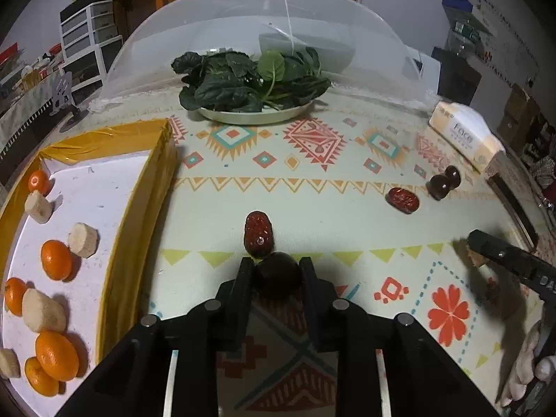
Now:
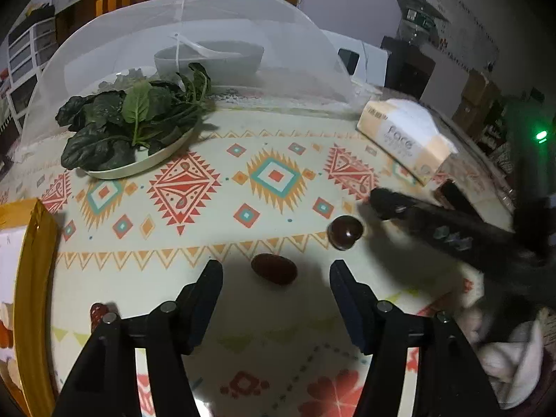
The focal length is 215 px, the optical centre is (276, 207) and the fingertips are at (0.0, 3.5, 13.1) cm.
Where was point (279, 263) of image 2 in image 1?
[408, 196]
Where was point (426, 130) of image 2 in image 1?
[482, 130]
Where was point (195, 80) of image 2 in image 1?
[313, 61]
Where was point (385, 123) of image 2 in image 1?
[451, 120]
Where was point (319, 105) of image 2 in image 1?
[400, 100]
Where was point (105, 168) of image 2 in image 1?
[239, 112]
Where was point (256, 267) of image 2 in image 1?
[389, 198]
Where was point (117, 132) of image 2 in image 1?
[251, 86]
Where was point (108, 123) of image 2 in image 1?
[247, 75]
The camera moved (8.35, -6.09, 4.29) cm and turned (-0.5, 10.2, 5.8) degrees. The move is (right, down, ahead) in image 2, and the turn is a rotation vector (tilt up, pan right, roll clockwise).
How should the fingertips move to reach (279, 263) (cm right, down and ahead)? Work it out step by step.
Match in image 1: (408, 196)
Lens distortion: too large to triangulate
Depth by eye ≈ 14.0 cm
Right of the camera = (x − centre x) × depth / focal length = (279 − 276) × 14.0 / 215 = 0.2 cm
Down from the camera = (y − centre y) × depth / focal length = (263 − 207) × 14.0 / 215 = 3.6 cm
Offset = (right, down, depth) − fingertips = (0.2, 3.6, 14.0) − (0.0, 3.5, 13.1) = (0.2, 0.1, 0.9) cm
Between the fingers? maybe
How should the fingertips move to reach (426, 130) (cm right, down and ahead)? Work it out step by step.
Match in image 1: (482, 130)
Lens distortion: too large to triangulate
Depth by eye ≈ 23.0 cm
Right of the camera ≈ 20.6 cm
Down from the camera ≈ -10.7 cm
Offset = (right, down, depth) − fingertips = (20.6, -10.7, 23.0) − (0.0, 3.5, 13.1) = (20.6, -14.2, 9.9) cm
Between the fingers? no
